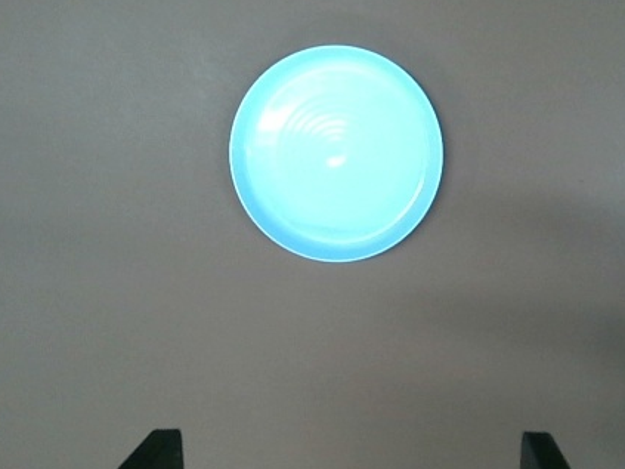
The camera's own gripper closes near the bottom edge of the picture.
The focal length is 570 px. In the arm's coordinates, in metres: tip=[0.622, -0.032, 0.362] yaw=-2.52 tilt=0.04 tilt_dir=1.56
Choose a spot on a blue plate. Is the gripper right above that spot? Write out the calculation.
Blue plate: at (334, 148)
Where the gripper would land: (386, 266)
Error right in the picture: about -0.043 m
Error up in the picture: about 0.108 m
Picture right, in the arm's axes = (cos(yaw), sin(yaw)) = (cos(-2.52), sin(-2.52)) = (-0.813, -0.582)
Picture up, in the arm's axes = (-sin(yaw), cos(yaw)) = (0.582, -0.813)
Move = error right * picture right + error up * picture up = -0.043 * (-0.813, -0.582) + 0.108 * (0.582, -0.813) = (0.098, -0.063) m
New position = tip + move = (0.622, -0.032) + (0.098, -0.063) = (0.720, -0.095) m
Length of the move = sqrt(0.098^2 + (-0.063)^2) = 0.117 m
Lined up (within 0.02 m)? 0.117 >= 0.02, so no
